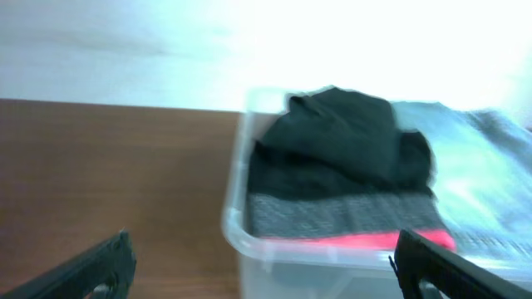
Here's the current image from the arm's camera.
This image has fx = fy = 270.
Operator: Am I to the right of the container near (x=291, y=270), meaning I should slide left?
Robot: no
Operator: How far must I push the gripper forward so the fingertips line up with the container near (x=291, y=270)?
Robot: 3 inches
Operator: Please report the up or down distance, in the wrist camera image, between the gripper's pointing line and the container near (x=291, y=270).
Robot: down 4 inches
